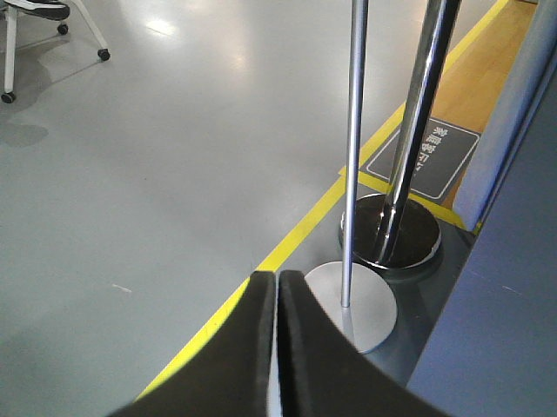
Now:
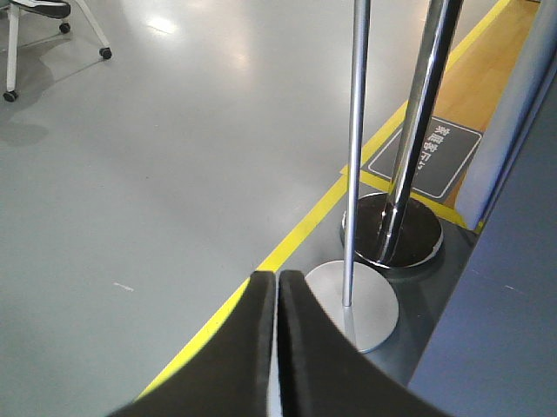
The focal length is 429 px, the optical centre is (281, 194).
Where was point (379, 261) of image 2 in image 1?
[377, 262]
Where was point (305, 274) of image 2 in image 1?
[304, 274]
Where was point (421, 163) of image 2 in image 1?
[419, 164]
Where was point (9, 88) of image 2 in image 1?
[6, 89]
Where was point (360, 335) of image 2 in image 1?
[359, 336]
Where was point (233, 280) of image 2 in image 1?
[232, 280]
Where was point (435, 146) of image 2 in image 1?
[433, 147]
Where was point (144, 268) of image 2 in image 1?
[143, 269]
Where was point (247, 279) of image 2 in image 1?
[247, 279]
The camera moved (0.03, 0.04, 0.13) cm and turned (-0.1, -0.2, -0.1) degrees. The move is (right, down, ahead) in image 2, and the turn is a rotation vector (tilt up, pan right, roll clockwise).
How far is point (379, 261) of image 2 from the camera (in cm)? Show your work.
Match in image 1: (377, 262)
Lens distortion: small
Corrected for the turn = (377, 262) rotated by (0.1, 0.2, 0.1) degrees = (378, 261)
Parallax in x = 378 − 379 = -1 px, too small to triangulate
Estimated depth ≈ 123.8 cm
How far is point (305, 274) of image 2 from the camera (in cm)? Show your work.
Match in image 1: (304, 274)
Lens distortion: small
Corrected for the turn = (304, 274) rotated by (0.1, 0.2, 0.1) degrees = (305, 273)
Parallax in y = 273 − 274 = -1 px, too small to triangulate
Estimated depth ≈ 120.5 cm
